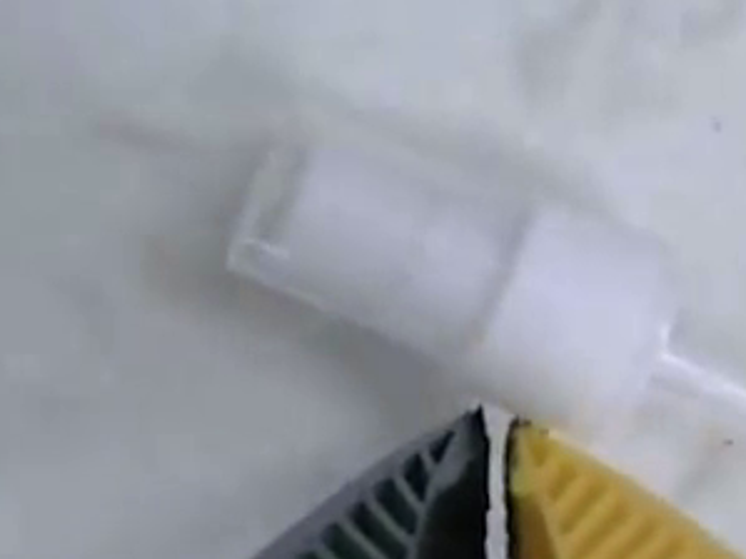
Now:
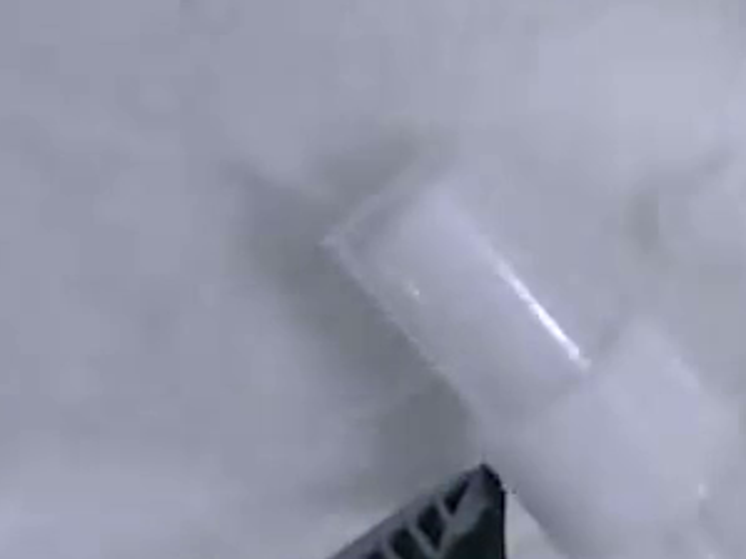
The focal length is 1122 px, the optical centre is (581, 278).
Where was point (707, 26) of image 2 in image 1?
out of view
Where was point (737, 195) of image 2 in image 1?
[620, 35]
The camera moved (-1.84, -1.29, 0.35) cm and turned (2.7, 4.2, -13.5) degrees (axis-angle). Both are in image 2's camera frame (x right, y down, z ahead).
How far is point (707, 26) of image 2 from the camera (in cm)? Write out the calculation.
Same point in image 1: out of view, so can't triangulate
Depth by eye ≈ 13.4 cm
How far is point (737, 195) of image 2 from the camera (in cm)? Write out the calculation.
Same point in image 1: (620, 35)
Lens distortion: small
Corrected for the turn = (620, 35) rotated by (-2.7, -4.2, 13.5) degrees = (587, 96)
Parallax in x = 587 − 737 = -150 px
Pixels from centre = 587 − 581 = 6 px
Depth = (focal length × move right − pixels from centre × move ahead) ÷ parallax = (1122 × (-1.84) − 6 × 0.35) ÷ (-150) = (-2064.48 − 2.1) ÷ (-150) = -2066.58 ÷ (-150) = 13.8 cm
